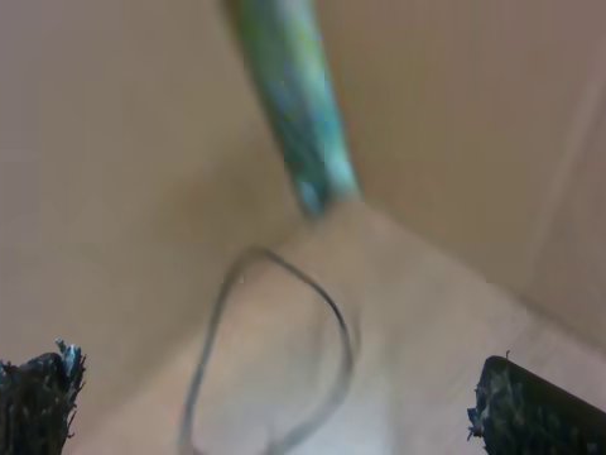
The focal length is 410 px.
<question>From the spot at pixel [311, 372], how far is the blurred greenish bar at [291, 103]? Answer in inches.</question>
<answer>10.2 inches.</answer>
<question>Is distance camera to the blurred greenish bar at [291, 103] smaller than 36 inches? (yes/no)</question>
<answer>Yes.</answer>
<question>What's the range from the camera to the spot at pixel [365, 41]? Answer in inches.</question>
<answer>11.5 inches.</answer>
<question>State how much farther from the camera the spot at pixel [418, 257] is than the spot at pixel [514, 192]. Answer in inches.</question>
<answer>5.1 inches.</answer>
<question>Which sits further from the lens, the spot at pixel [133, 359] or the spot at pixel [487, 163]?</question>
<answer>The spot at pixel [133, 359].</answer>
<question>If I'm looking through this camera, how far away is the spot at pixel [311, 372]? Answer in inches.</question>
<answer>15.3 inches.</answer>
